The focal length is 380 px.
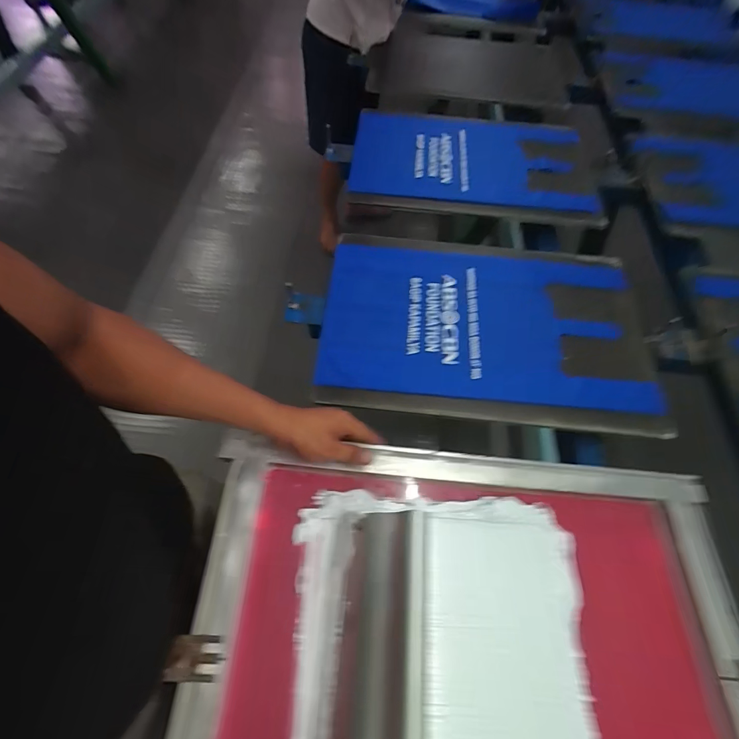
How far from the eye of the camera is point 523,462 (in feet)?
1.75

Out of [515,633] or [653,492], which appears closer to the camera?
[515,633]

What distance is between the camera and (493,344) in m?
0.69

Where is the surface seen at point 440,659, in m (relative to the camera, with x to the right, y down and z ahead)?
(0.081, 0.328, 0.431)

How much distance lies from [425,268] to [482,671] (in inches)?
25.26

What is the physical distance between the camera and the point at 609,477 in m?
0.54

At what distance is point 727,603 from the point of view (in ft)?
1.61

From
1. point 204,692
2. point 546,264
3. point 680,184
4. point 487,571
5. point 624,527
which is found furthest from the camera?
point 680,184

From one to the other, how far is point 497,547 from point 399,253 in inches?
22.21

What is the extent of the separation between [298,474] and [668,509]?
517 mm

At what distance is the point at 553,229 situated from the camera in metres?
0.88

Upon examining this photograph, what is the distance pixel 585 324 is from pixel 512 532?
1.373 feet

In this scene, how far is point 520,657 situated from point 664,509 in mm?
292

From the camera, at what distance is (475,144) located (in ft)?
3.27

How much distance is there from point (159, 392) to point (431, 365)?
1.391 feet

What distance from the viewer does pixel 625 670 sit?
0.45 m

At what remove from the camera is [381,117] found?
103.0cm

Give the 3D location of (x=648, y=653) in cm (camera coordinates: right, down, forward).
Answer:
(33.3, 33.8, 45.5)

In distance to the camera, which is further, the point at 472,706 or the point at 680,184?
the point at 680,184

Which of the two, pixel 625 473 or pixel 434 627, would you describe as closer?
pixel 434 627

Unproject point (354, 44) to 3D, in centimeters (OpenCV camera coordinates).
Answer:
(-4.9, -107.2, 125.9)

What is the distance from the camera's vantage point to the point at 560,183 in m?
0.98

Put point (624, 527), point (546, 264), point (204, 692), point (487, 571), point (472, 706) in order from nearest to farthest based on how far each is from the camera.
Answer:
point (204, 692) < point (472, 706) < point (487, 571) < point (624, 527) < point (546, 264)
